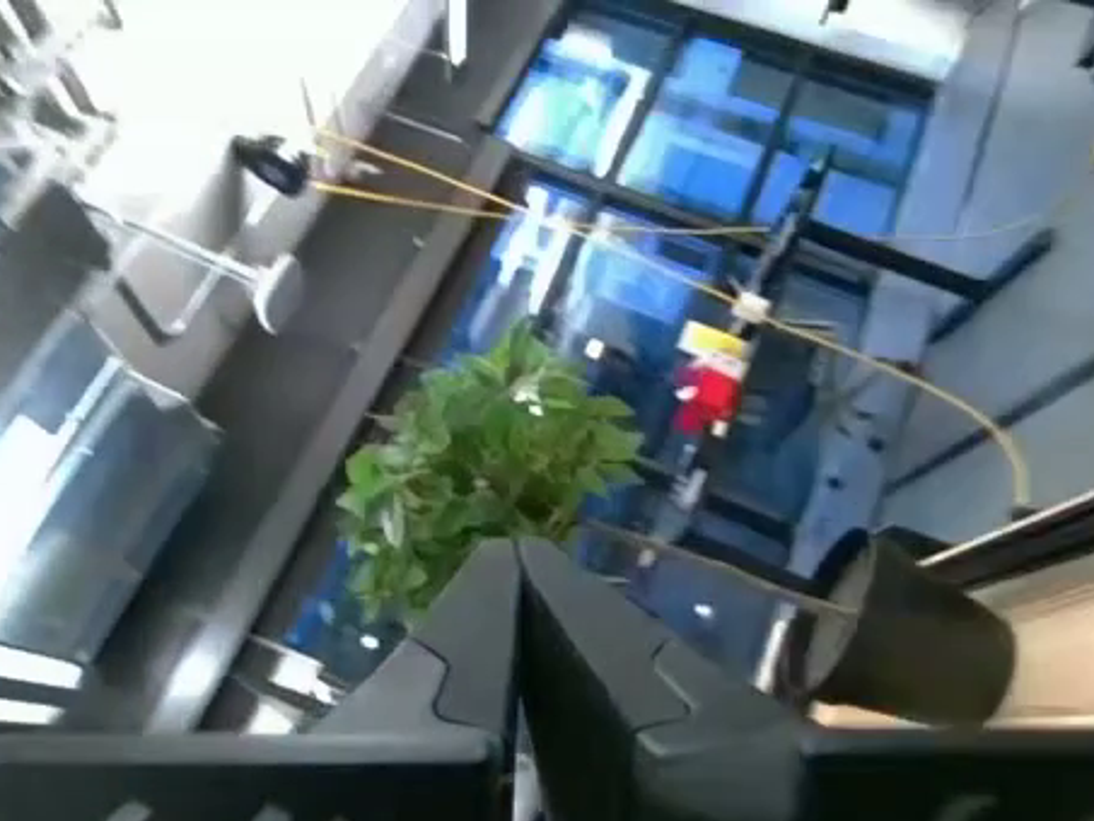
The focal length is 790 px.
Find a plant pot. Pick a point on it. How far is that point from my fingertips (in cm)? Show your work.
Where the fingertips would meet: pixel (523, 569), depth ≈ 10.9 cm
Plant pot: pixel (911, 662), depth ≈ 47.1 cm
Forward = object depth − fingertip depth = 47.1 − 10.9 = 36.2 cm
Right of the fingertips ≈ 27.1 cm
Down from the fingertips ≈ 11.9 cm
Distance = √(forward² + right² + down²) = √(36.2² + 27.1² + 11.9²) = 46.8 cm
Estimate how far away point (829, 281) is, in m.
4.35
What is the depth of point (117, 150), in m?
3.00
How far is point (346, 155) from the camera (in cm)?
431.7
